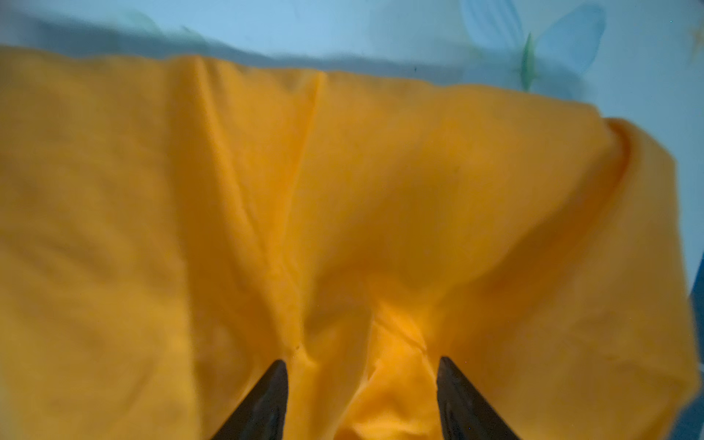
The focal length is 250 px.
[INFO] viewer distance to the orange shorts at (228, 190): 0.11 meters
[INFO] closest to lens, the spot at (552, 18) or the spot at (99, 122): the spot at (99, 122)
[INFO] straight-line distance the spot at (552, 18) to the orange shorts at (228, 190): 0.20 meters
[INFO] depth of the spot at (373, 91): 0.11 meters
[INFO] viewer distance to the spot at (156, 409): 0.11 meters
[INFO] the spot at (167, 333) depth: 0.11 meters
[INFO] which nearer the spot at (383, 333) vs the spot at (634, 99): the spot at (383, 333)
